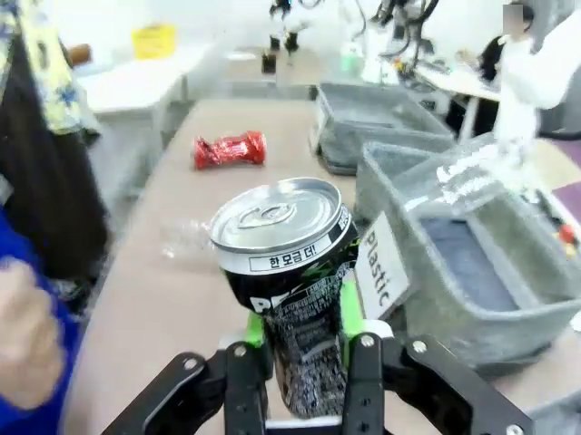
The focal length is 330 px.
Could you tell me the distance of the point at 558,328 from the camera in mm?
222

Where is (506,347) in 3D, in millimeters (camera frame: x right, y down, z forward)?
(174, 101, 212)

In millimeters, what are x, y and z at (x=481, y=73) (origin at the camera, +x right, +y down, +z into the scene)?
(1514, -1185, 2118)

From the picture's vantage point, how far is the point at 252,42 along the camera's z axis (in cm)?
284.3

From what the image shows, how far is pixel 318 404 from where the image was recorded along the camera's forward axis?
13.1 cm

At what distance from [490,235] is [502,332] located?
26.7 centimetres

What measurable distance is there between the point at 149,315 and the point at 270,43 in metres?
2.461

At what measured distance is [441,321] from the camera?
0.724 ft

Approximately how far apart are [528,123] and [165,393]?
34.11 inches

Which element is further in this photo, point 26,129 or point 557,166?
point 557,166

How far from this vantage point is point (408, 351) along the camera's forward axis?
93 mm

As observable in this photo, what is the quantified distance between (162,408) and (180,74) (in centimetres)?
122.0

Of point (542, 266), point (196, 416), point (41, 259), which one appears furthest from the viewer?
point (41, 259)

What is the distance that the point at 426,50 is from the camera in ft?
7.737

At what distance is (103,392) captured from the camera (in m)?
0.242

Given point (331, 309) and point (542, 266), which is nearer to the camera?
point (331, 309)

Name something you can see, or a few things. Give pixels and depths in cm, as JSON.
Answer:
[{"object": "black-and-silver can", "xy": [292, 263], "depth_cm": 10.3}]

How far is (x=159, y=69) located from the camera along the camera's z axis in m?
1.151
